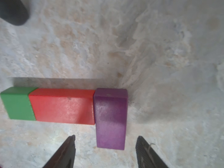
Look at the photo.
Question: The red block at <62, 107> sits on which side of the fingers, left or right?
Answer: For the red block at <62, 107>, it's left.

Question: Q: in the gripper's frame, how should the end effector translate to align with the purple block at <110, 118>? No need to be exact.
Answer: Move 0 cm right and 2 cm up.

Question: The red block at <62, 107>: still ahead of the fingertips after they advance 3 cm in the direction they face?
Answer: Nope.

